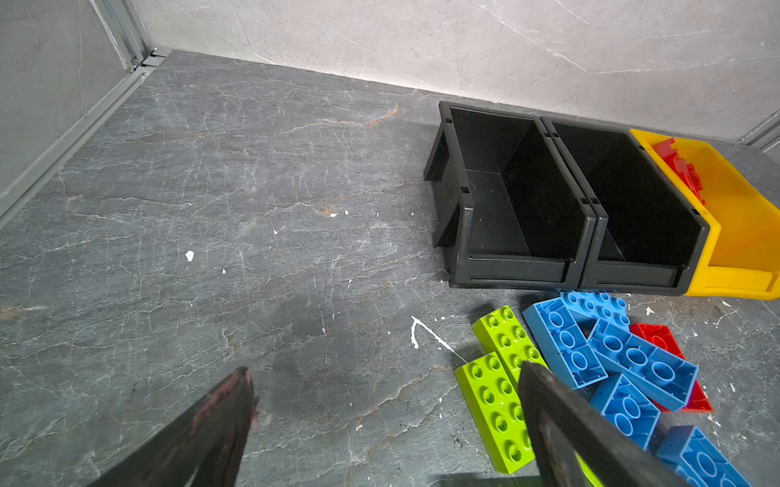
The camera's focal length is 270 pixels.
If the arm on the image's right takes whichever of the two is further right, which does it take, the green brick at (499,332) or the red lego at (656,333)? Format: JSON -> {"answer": "the red lego"}
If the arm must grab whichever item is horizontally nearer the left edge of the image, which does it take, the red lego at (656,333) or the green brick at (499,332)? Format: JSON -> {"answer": "the green brick"}
